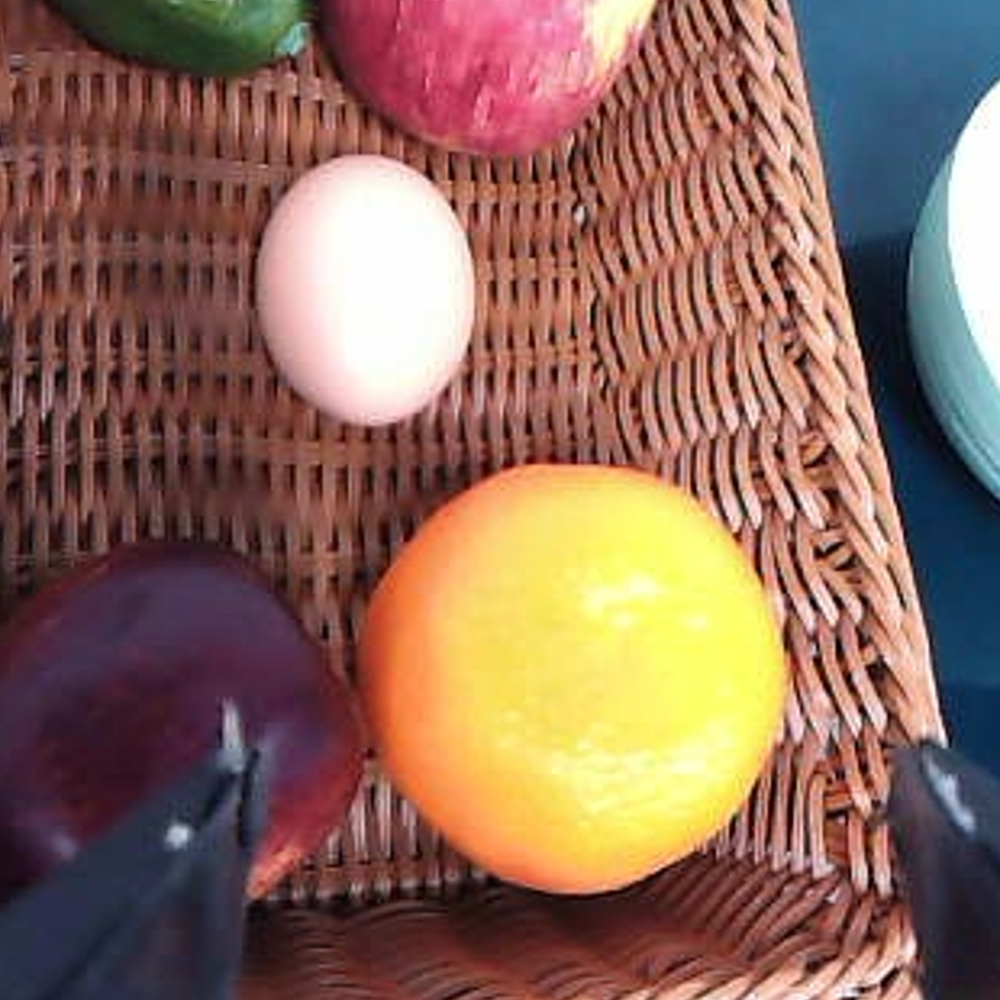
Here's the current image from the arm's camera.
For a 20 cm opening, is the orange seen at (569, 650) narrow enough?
Yep
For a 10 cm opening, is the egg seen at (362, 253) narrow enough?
Yep
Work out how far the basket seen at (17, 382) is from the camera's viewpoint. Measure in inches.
11.4 in
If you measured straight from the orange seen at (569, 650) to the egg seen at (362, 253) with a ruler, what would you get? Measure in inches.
3.5 in
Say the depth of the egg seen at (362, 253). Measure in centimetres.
28.2 cm
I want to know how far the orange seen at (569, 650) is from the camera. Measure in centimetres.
24.8 cm
